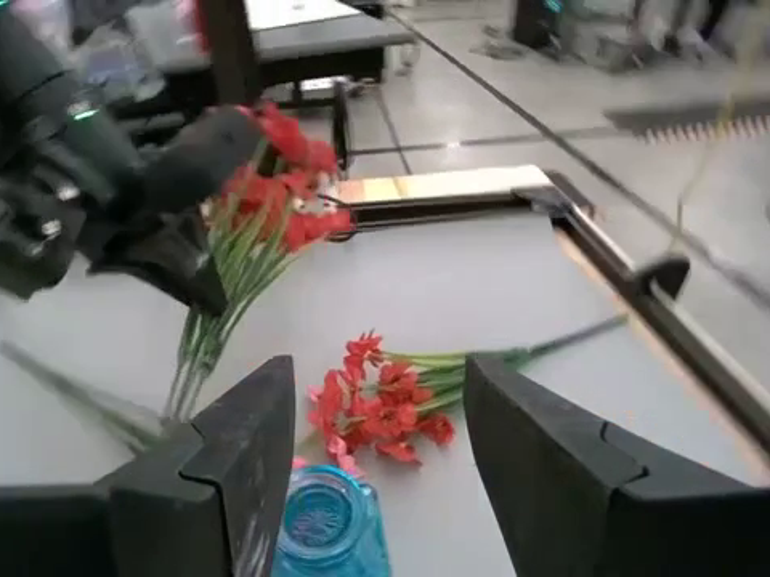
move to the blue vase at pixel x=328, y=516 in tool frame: 0.012 meters left, then 0.119 meters down, then 0.083 meters forward
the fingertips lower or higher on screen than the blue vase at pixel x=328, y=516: higher
